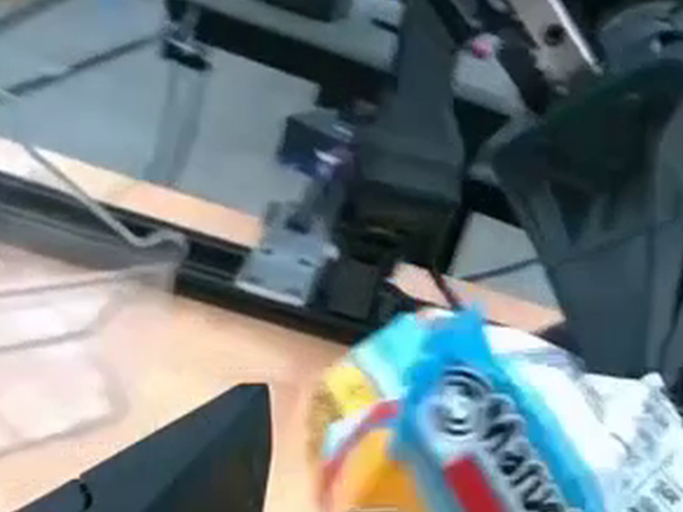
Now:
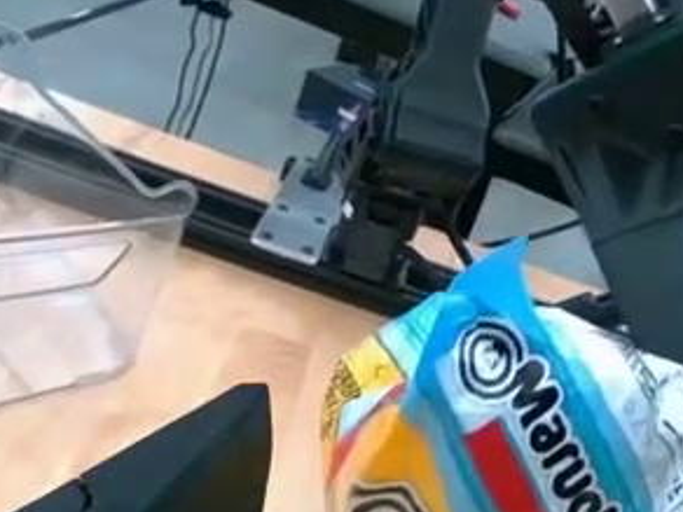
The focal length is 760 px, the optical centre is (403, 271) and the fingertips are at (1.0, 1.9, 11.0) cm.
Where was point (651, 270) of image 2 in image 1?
[596, 292]
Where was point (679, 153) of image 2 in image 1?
[620, 187]
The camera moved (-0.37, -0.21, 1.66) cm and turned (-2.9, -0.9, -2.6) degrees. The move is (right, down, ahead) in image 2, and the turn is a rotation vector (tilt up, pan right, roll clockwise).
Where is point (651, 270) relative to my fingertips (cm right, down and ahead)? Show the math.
Same point in image 1: (596, 292)
Lens distortion: small
Corrected for the turn = (596, 292) rotated by (2.9, 0.9, 2.6) degrees = (608, 263)
Shift in x = 608 - 651 = -43 px
Pixels from centre = 608 - 403 = 205 px
Depth = (focal length * move right - pixels from centre * move ahead) / shift = (760 * (-0.37) - 205 * 1.66) / (-43) = (-281.2 - 340.3) / (-43) = -621.5 / (-43) = 14.5 cm
Right of the camera = (x - centre x) * depth / focal length = (651 - 403) * 14.5 / 760 = 4.7 cm
Down from the camera = (y - centre y) * depth / focal length = (270 - 271) * 14.5 / 760 = 0.0 cm
Offset = (right, down, depth) - fingertips = (4.7, 0.0, 14.5) - (1.0, 1.9, 11.0) = (3.7, -1.9, 3.5) cm
Between the fingers? no
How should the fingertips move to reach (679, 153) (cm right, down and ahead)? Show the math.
Same point in image 1: (620, 187)
Lens distortion: small
Corrected for the turn = (620, 187) rotated by (2.9, 0.9, 2.6) degrees = (639, 158)
Shift in x = 639 - 679 = -40 px
Pixels from centre = 639 - 403 = 236 px
Depth = (focal length * move right - pixels from centre * move ahead) / shift = (760 * (-0.37) - 236 * 1.66) / (-40) = (-281.2 - 391.76) / (-40) = -672.96 / (-40) = 16.8 cm
Right of the camera = (x - centre x) * depth / focal length = (679 - 403) * 16.8 / 760 = 6.1 cm
Down from the camera = (y - centre y) * depth / focal length = (153 - 271) * 16.8 / 760 = -2.6 cm
Offset = (right, down, depth) - fingertips = (6.1, -2.6, 16.8) - (1.0, 1.9, 11.0) = (5.1, -4.5, 5.8) cm
Between the fingers? no
